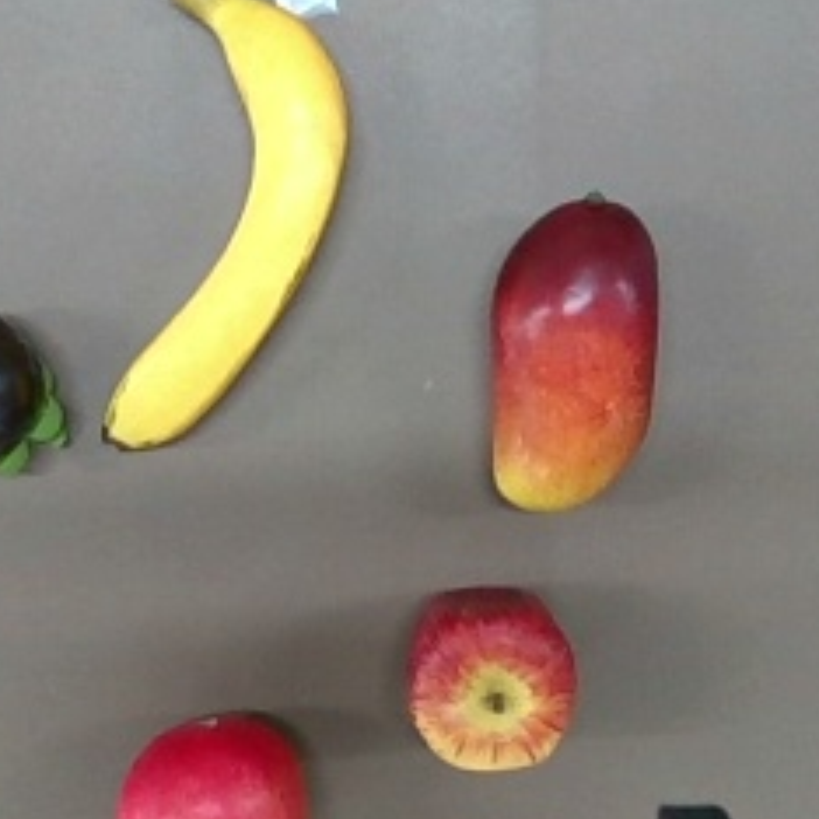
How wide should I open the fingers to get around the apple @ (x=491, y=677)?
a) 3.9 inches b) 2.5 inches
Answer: b
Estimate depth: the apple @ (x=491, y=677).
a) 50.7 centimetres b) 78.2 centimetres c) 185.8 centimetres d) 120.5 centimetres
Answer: a
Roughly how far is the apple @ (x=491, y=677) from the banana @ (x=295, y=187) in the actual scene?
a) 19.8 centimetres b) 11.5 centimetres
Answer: a
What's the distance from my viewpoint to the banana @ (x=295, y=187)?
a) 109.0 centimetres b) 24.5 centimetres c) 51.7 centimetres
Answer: c
